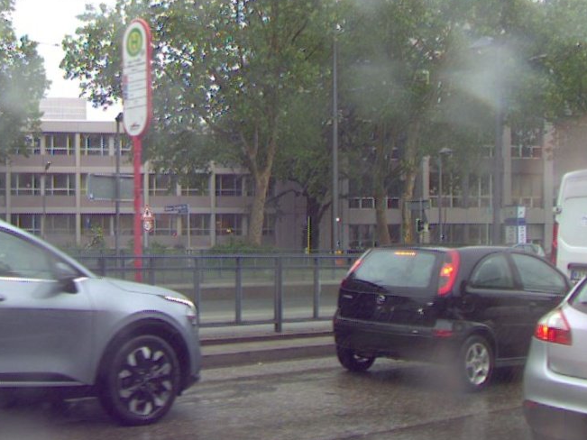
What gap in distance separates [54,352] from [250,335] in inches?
200

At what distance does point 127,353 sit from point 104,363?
0.84ft

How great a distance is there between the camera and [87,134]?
69.2 m

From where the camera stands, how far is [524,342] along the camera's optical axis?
5894 mm

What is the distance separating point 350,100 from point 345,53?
9.19 metres

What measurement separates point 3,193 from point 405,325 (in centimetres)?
6191

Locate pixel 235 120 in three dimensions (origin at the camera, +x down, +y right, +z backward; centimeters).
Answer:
(-499, -307, -4668)

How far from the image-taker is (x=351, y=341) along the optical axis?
960 centimetres

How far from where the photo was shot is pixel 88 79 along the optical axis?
1839 inches

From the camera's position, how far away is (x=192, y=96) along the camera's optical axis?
44.2 metres

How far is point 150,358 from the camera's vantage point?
23.0ft

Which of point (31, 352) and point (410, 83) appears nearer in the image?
point (31, 352)

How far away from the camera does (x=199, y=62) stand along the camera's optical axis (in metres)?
43.4

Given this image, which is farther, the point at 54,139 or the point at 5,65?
the point at 54,139

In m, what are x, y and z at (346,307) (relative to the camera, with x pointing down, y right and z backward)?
(0.89, 0.51, -9.57)

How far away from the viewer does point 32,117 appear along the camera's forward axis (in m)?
57.1

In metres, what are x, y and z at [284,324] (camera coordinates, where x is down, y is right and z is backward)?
(1.33, -0.15, -12.05)

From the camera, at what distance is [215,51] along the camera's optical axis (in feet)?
139

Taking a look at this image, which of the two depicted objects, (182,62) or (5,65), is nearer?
(182,62)

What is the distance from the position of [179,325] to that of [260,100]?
37.6 meters

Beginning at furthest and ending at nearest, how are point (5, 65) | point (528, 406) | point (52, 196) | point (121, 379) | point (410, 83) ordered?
point (52, 196), point (5, 65), point (410, 83), point (121, 379), point (528, 406)

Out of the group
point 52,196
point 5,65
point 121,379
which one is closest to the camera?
point 121,379

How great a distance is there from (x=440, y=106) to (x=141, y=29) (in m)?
38.7
